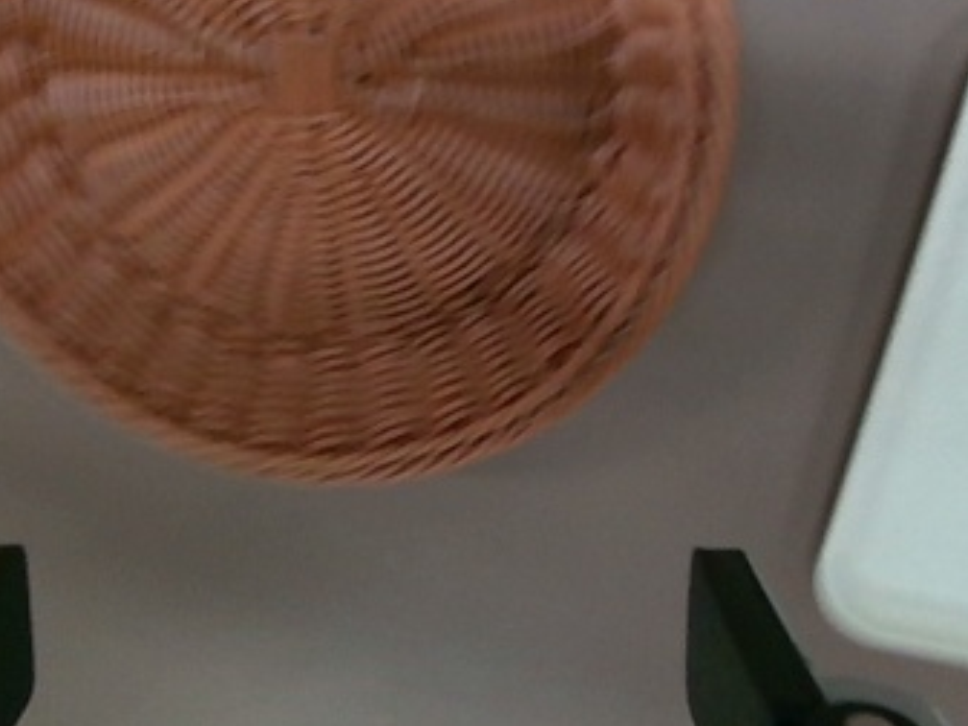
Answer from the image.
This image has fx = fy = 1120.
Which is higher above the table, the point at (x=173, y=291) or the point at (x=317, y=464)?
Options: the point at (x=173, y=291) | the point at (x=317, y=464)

the point at (x=317, y=464)

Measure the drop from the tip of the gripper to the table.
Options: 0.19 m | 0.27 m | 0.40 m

0.27 m

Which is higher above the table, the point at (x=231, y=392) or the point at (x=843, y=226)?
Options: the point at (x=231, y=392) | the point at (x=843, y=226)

the point at (x=231, y=392)

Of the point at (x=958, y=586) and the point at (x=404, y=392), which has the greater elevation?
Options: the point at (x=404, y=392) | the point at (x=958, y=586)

the point at (x=404, y=392)

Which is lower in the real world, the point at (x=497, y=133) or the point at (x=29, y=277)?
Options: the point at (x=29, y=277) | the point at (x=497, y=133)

the point at (x=497, y=133)

